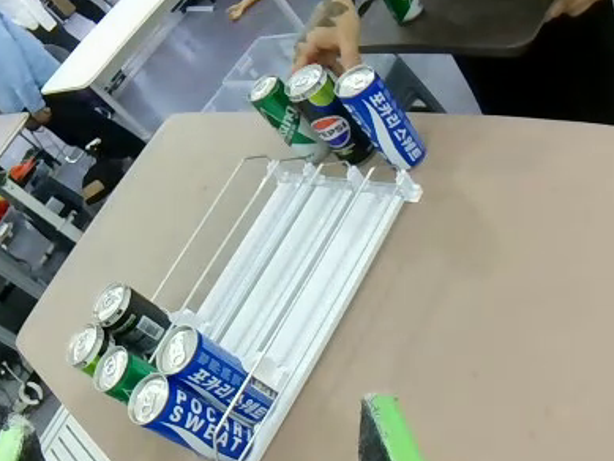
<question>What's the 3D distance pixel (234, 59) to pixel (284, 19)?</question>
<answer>38.6 cm.</answer>
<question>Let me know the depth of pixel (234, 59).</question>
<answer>330.9 cm.</answer>
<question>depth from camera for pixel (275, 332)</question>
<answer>64.3 cm.</answer>
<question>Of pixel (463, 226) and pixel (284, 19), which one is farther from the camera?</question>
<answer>Pixel (284, 19).</answer>
